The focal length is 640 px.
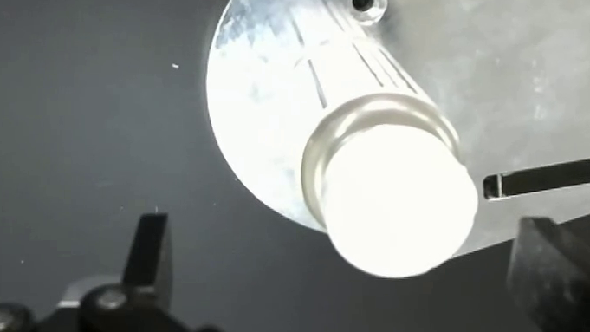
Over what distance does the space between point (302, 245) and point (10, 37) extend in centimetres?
17.2

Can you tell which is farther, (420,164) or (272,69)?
(272,69)

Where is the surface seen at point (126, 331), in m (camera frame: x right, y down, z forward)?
(-0.028, 0.027, 0.103)

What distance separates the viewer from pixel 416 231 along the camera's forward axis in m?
0.172

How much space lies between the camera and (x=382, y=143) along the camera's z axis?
175mm

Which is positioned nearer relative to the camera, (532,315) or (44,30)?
(532,315)

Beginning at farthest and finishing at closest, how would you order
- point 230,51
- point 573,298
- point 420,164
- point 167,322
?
point 230,51, point 420,164, point 573,298, point 167,322

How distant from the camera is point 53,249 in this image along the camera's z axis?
0.316 m

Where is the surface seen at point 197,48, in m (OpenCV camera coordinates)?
(-0.044, -0.052, 0.282)

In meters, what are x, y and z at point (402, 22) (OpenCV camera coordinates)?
(0.043, -0.058, 0.264)

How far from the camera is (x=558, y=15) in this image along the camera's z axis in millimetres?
269

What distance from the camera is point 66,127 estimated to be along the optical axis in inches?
11.46

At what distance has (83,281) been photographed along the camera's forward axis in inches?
12.68

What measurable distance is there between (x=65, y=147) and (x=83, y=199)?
0.028 meters

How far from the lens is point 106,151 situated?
11.71 inches

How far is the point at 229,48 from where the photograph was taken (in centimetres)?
26.2

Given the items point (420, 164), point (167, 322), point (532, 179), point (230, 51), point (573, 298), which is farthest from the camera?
point (532, 179)

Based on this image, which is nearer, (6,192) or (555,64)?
(555,64)

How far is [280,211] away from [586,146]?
136mm

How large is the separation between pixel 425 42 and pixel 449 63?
0.014 meters

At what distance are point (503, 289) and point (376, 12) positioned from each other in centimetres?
16.8

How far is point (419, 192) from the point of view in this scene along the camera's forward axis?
17.0 centimetres

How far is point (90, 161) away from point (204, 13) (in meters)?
0.091
